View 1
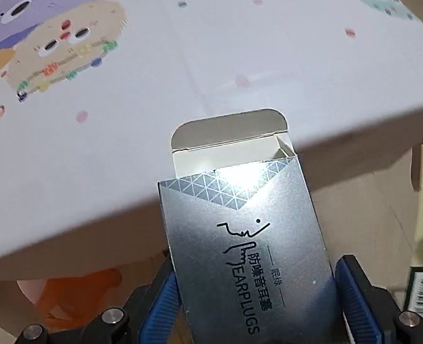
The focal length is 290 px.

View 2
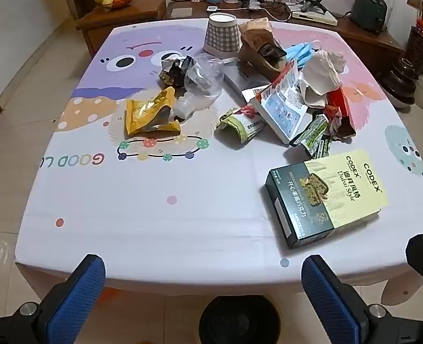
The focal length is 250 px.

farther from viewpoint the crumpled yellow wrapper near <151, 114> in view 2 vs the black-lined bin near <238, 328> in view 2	the black-lined bin
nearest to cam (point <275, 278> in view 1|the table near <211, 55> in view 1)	point <275, 278> in view 1
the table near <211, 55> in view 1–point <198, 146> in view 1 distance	17 centimeters
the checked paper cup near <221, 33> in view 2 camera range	42 centimeters
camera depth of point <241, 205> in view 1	10 centimeters
